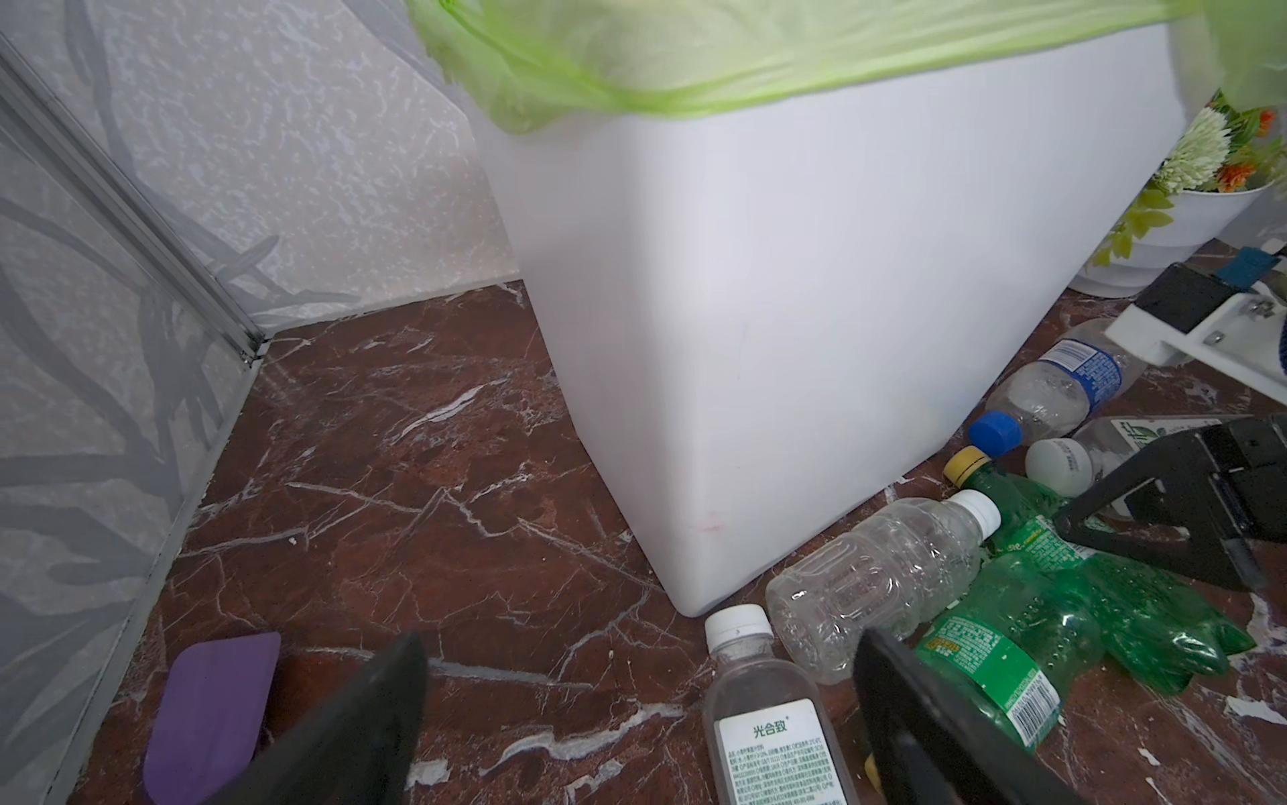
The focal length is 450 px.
If the image is cropped to the columns between its right edge and the white-capped bottle at pixel (891,571)'s center, is the green bottle at pixel (1168,635)'s center inside the crop? Answer: yes
In the camera image, is it false that the purple spatula at pixel (221,675) isn't on the white cap at pixel (739,622)'s left? Answer: yes
To put the white-capped bottle at pixel (891,571) on the opposite side of the green bottle at pixel (1168,635) in the camera's view, should it be moved right or left? Answer: right
From the camera's view, which of right or left makes the statement 'the purple spatula at pixel (221,675) lies to the ___ of the white cap at pixel (739,622)' untrue? Answer: right
